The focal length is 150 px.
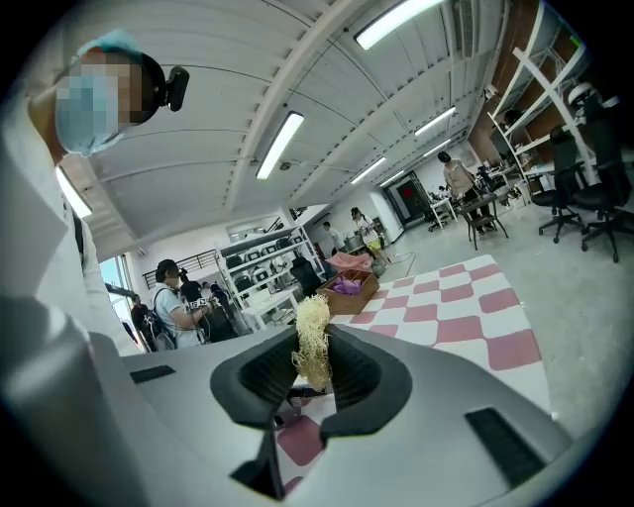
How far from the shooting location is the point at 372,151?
11.823ft

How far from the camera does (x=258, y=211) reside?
12.178 feet

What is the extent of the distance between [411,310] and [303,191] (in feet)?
13.68

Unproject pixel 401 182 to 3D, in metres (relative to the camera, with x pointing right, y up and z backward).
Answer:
(3.489, 2.757, -5.227)

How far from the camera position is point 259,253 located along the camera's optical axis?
289.1 centimetres

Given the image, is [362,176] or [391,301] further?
[362,176]

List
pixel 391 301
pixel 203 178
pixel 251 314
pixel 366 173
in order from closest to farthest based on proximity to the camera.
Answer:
pixel 391 301, pixel 251 314, pixel 203 178, pixel 366 173

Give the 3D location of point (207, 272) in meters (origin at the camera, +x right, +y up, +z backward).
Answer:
(-5.289, -1.073, -6.410)

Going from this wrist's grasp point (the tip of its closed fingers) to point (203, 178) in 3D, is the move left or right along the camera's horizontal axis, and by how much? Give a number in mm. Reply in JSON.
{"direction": "left", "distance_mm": 1826}

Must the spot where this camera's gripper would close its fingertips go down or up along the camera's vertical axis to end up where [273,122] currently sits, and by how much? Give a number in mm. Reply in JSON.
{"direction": "up", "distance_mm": 1871}

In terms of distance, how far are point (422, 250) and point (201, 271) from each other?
28.668 ft

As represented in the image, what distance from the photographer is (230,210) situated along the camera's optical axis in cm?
298.0

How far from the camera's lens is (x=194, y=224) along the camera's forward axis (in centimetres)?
262.1

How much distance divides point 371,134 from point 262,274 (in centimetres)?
396.1

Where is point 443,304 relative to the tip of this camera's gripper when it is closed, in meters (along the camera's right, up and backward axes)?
(0.317, -0.076, -0.178)

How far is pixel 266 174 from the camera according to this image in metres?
2.23

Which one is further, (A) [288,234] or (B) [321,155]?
(A) [288,234]

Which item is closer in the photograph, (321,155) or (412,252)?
(321,155)

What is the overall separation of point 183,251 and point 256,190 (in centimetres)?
567.0

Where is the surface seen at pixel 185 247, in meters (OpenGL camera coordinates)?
(-6.172, 0.191, -5.842)

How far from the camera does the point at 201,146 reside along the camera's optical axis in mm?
1437

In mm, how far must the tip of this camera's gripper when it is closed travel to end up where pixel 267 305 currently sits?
1819

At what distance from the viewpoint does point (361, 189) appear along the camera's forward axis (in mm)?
5129

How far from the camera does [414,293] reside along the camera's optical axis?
404 millimetres

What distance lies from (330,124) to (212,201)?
2719mm

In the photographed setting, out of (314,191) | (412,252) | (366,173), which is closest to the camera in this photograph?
(412,252)

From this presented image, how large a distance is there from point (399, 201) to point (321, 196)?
324.1 centimetres
